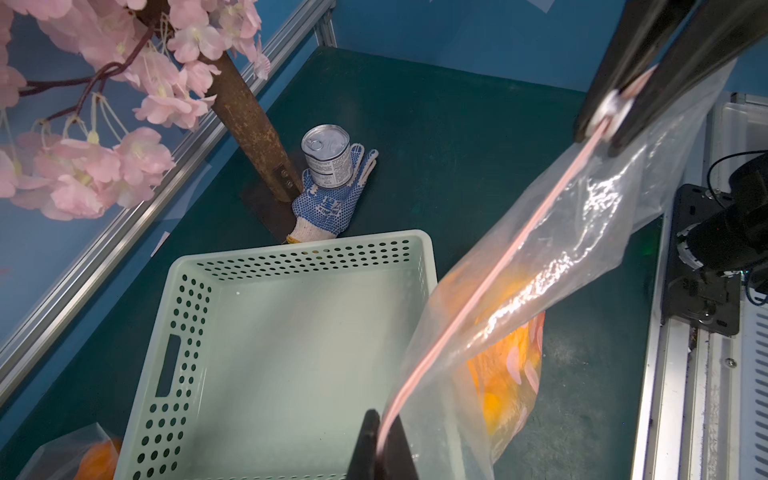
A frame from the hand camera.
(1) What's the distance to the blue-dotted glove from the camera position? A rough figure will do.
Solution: 43 cm
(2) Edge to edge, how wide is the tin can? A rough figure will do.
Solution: 7 cm
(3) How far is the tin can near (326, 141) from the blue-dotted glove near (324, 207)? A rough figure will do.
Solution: 9 cm
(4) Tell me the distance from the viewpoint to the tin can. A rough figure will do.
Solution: 41 cm
